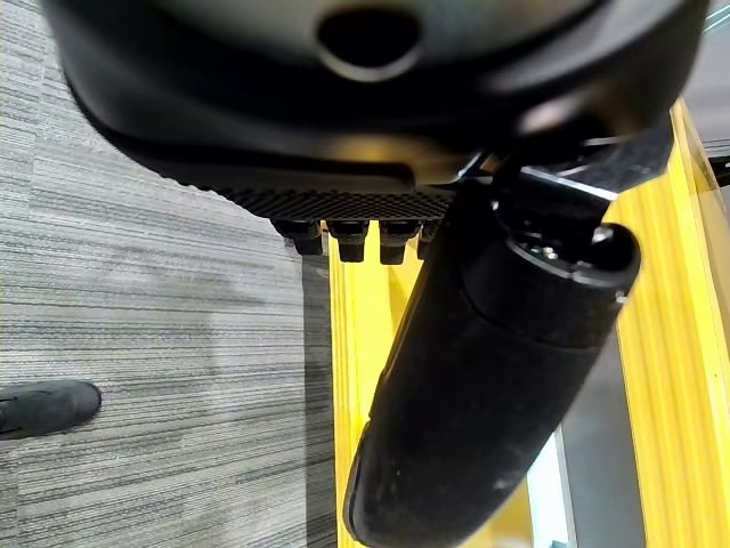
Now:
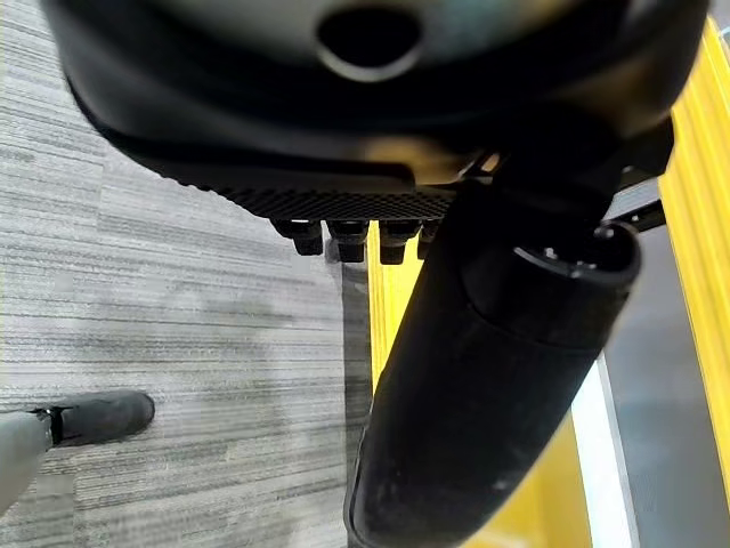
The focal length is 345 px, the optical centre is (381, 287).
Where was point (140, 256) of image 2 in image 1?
[79, 235]
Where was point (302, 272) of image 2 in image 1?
[260, 255]
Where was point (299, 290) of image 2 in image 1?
[257, 274]
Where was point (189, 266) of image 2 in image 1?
[136, 247]
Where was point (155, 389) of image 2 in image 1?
[101, 378]
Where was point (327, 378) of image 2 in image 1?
[287, 363]
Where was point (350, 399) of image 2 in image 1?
[311, 383]
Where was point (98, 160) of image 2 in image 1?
[30, 128]
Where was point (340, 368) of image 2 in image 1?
[300, 353]
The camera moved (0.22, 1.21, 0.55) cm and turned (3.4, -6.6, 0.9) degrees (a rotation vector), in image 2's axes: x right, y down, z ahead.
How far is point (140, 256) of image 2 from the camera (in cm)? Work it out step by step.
In image 1: (79, 235)
Lens distortion: small
Without the rotation = (79, 235) rotated by (-3.4, 6.6, -0.9) degrees = (144, 263)
Shift in y = 263 - 256 = 7 px, too small to triangulate
Estimated depth ≈ 55.4 cm
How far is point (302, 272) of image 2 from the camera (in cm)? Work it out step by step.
In image 1: (260, 255)
Lens distortion: small
Without the rotation = (260, 255) rotated by (-3.4, 6.6, -0.9) degrees = (303, 278)
Shift in y = 278 - 272 = 6 px, too small to triangulate
Estimated depth ≈ 68.3 cm
